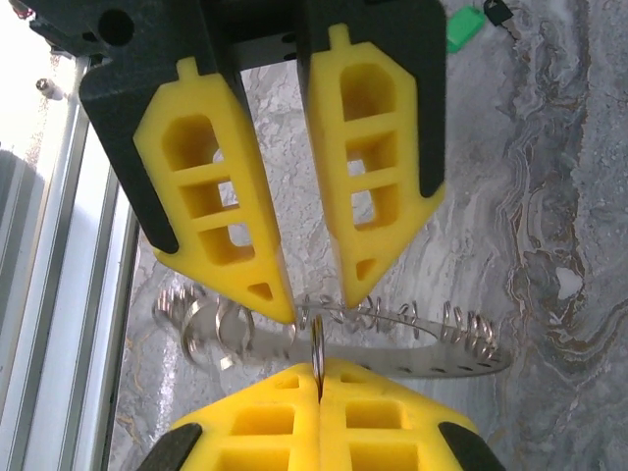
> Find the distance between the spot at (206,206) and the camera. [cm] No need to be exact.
approx. 9 cm
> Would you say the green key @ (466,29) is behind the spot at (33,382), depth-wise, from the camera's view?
yes
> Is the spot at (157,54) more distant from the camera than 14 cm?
no
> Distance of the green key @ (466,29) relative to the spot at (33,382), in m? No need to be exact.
approx. 0.39 m
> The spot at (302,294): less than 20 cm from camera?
no
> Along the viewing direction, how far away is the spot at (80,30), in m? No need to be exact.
approx. 0.08 m
